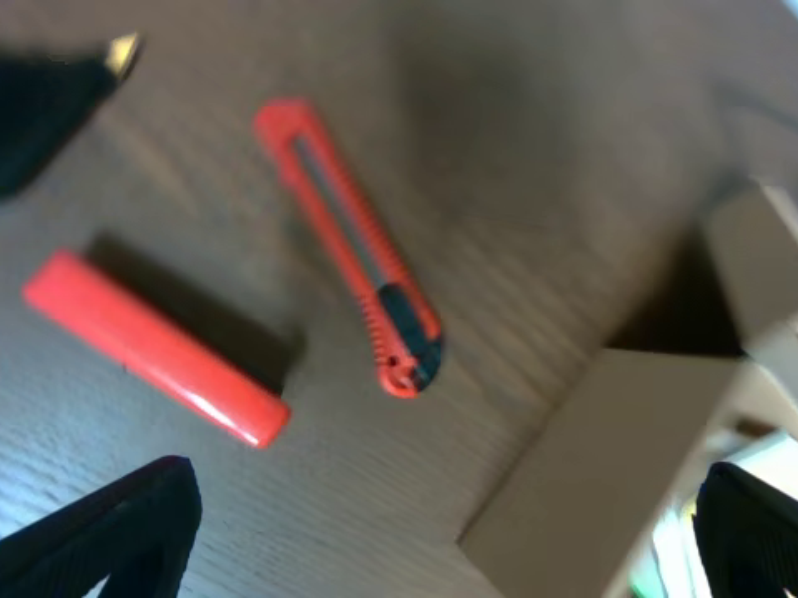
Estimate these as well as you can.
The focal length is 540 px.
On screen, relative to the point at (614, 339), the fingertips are lower.
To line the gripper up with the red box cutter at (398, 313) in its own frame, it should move 0.9in to the left and 1.8in down.
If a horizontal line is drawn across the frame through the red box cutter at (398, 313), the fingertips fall below it.
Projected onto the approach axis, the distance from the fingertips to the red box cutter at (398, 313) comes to 6.1in.
